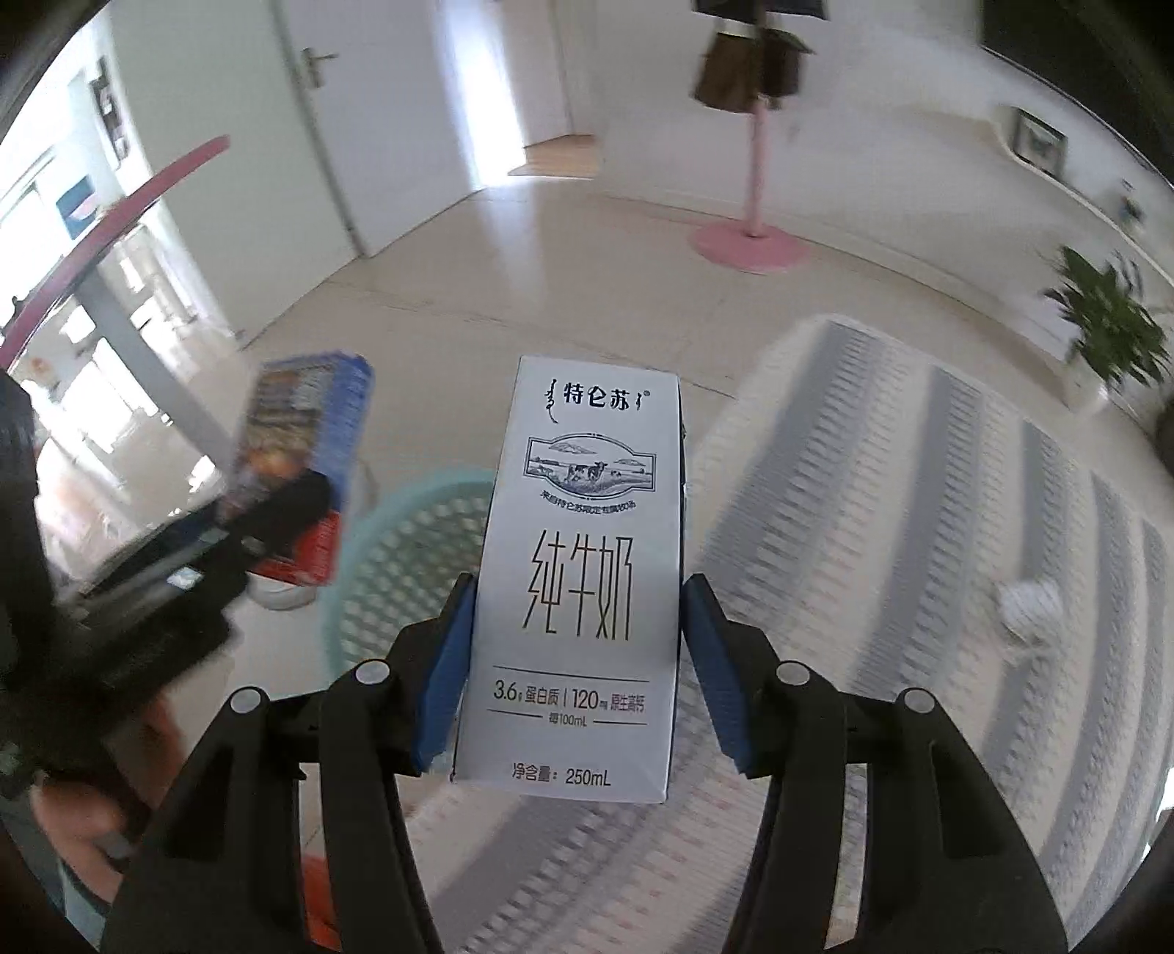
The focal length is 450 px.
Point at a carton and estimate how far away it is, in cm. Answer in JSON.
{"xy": [577, 630], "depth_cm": 10.5}
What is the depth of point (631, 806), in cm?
19.3
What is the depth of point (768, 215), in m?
1.313
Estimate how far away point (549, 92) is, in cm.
223.8
